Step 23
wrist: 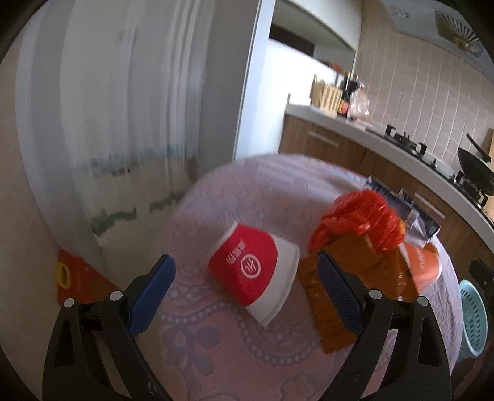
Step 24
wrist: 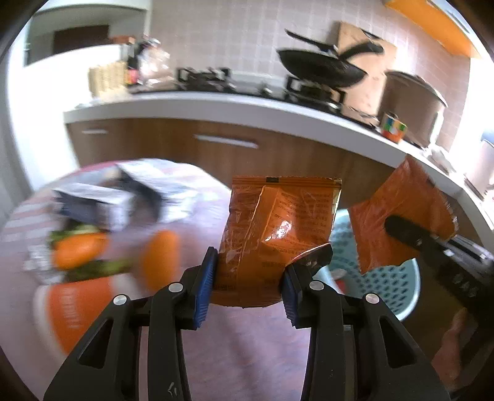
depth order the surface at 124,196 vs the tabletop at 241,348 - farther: The surface at 124,196
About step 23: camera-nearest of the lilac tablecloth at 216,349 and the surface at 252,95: The lilac tablecloth at 216,349
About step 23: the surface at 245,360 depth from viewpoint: 11.3 cm
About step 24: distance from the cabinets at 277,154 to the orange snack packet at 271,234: 34.5 cm
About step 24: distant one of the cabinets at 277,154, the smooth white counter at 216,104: The cabinets
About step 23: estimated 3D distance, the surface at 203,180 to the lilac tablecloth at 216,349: 24.1 cm
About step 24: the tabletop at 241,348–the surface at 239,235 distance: 11.9 cm
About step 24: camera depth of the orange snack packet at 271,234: 10.5 cm
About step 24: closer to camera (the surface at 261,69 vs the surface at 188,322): The surface at 188,322
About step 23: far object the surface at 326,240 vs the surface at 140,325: The surface at 326,240
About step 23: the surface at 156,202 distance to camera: 102.7 cm
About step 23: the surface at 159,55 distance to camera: 58.1 cm
